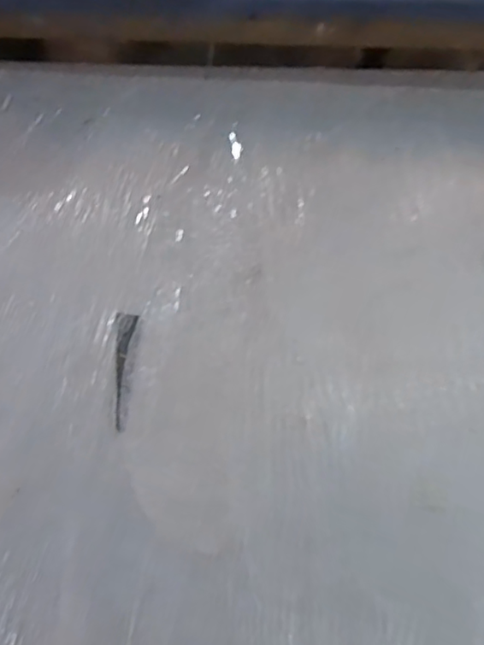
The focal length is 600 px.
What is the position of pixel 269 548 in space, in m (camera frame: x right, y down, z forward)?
(0.029, 0.236, 0.654)

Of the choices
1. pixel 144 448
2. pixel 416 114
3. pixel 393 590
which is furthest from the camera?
pixel 416 114

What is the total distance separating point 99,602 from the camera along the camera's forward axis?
639mm

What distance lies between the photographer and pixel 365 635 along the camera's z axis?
62.0cm

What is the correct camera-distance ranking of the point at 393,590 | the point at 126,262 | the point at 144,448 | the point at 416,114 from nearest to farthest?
the point at 393,590
the point at 144,448
the point at 126,262
the point at 416,114

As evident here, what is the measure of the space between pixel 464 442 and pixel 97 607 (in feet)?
1.426

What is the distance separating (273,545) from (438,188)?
0.546m

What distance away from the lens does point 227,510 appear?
0.670 metres

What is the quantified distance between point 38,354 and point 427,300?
512mm

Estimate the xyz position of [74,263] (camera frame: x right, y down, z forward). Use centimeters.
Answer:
(-23.6, -8.5, 83.8)

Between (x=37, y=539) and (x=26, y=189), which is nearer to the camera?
(x=37, y=539)

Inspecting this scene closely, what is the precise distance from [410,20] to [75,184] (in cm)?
60.3

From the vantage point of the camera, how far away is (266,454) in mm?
699

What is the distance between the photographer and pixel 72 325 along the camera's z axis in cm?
79.6

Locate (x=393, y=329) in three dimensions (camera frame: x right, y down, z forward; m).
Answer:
(0.194, 0.007, 0.771)

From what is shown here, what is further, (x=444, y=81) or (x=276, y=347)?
(x=444, y=81)

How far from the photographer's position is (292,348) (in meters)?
0.760

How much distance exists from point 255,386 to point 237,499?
0.438ft

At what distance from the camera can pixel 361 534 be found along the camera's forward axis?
663 mm

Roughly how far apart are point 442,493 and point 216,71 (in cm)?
74.7

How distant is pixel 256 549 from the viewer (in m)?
0.653

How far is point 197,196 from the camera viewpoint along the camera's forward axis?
0.863 meters
